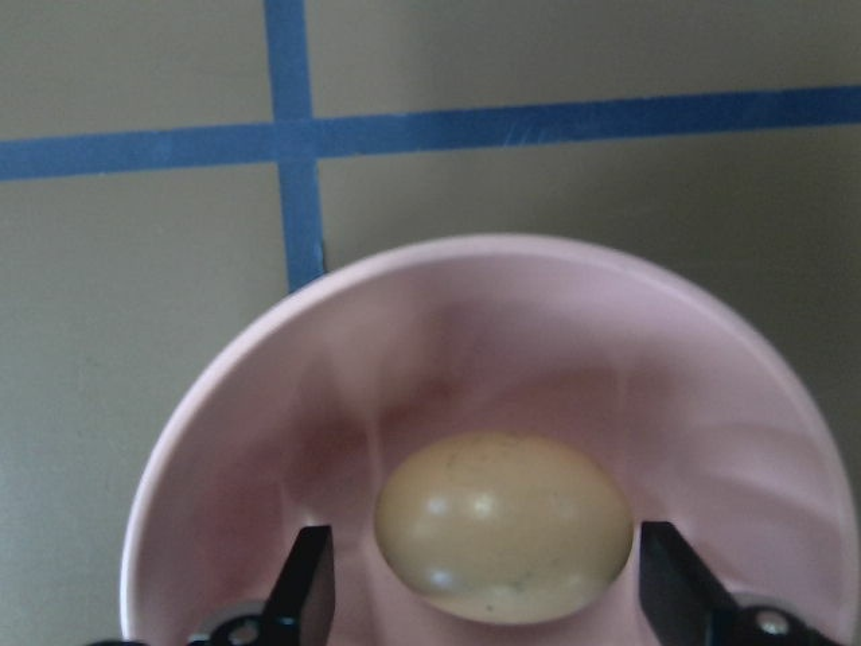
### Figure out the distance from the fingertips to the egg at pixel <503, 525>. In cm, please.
Around 3.4 cm

